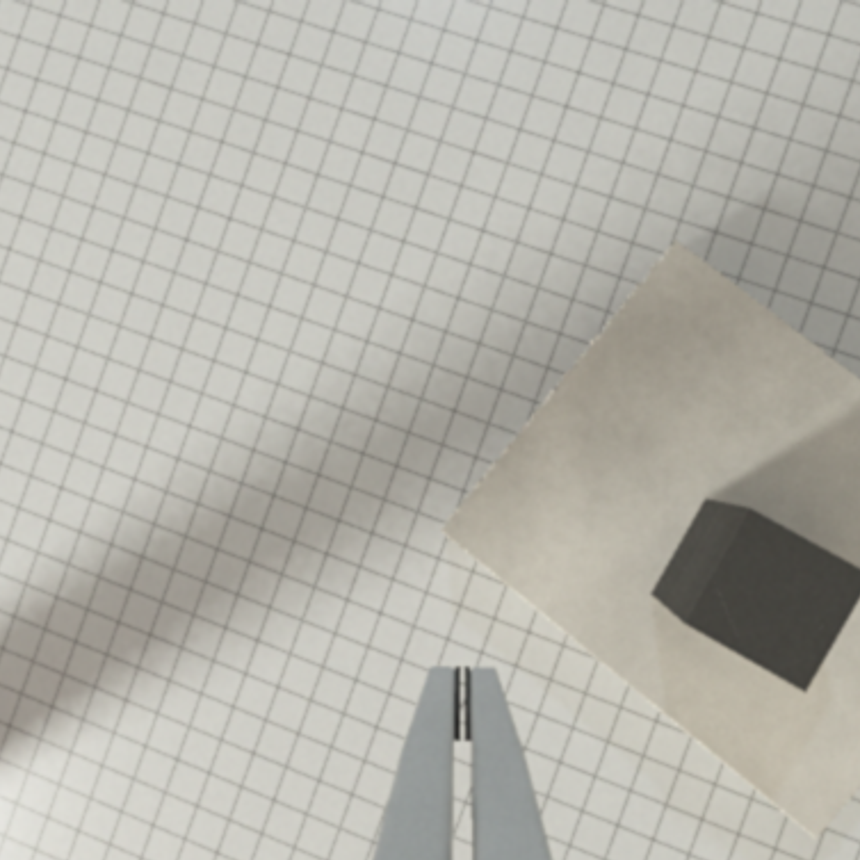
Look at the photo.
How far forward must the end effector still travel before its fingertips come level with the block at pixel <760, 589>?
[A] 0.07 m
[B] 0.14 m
A
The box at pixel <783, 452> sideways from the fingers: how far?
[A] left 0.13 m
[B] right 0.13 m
B
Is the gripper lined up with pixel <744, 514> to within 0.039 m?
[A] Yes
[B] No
B
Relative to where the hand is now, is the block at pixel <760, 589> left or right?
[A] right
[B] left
A
